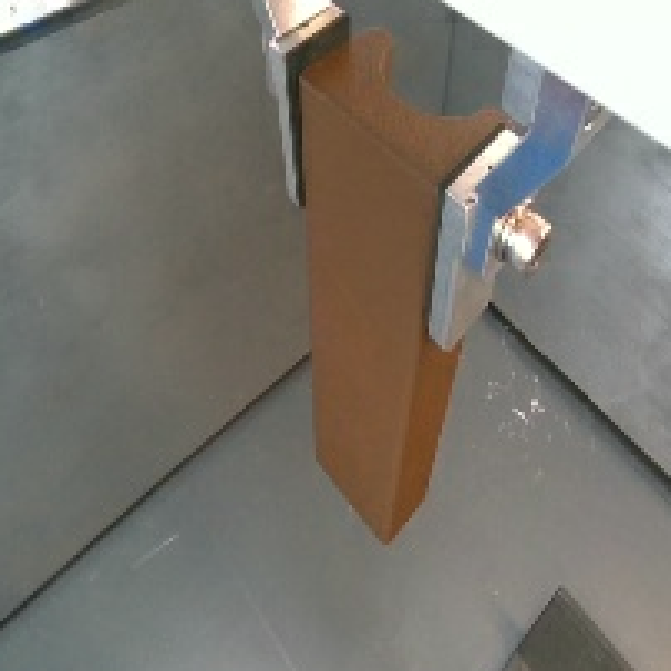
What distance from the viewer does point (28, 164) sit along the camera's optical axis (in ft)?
0.979

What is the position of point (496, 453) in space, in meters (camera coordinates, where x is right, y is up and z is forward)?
(0.115, -0.063, 0.366)

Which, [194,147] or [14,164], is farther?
[194,147]

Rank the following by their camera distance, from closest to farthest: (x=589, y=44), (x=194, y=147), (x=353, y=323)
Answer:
1. (x=589, y=44)
2. (x=353, y=323)
3. (x=194, y=147)

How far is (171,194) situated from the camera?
337 mm

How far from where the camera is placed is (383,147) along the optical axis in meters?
0.117

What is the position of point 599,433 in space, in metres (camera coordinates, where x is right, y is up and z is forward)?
(0.195, -0.054, 0.374)

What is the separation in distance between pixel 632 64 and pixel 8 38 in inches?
13.80

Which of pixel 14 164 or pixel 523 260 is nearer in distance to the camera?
pixel 523 260

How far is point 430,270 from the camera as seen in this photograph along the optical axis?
125 mm

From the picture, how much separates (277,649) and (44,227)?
22.8 cm

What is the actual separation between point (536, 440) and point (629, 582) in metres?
0.090

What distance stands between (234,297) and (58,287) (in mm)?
107

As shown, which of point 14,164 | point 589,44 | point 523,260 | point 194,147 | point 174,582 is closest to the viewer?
point 589,44

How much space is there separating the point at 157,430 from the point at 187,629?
0.095 m

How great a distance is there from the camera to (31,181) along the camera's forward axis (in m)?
0.299

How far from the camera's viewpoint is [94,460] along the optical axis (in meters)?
0.322

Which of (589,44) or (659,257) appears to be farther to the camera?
(659,257)

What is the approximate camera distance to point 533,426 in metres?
0.376

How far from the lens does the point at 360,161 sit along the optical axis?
0.410ft

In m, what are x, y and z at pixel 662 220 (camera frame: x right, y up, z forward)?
(0.233, 0.061, 0.357)

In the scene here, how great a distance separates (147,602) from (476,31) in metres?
0.412

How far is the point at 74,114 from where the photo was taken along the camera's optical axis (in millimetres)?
308
